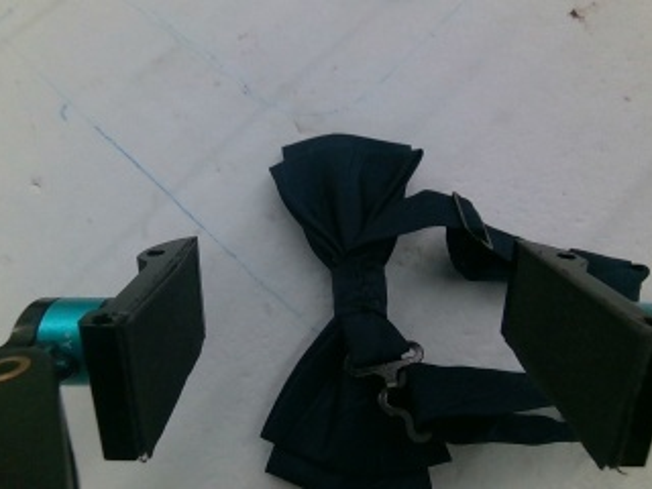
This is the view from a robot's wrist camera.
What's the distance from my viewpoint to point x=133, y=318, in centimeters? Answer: 6.9
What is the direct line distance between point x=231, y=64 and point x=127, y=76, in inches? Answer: 1.8
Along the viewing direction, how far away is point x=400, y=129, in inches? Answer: 6.9
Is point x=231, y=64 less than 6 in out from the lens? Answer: no
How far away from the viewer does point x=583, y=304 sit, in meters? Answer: 0.078
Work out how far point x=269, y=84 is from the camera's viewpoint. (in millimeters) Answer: 185
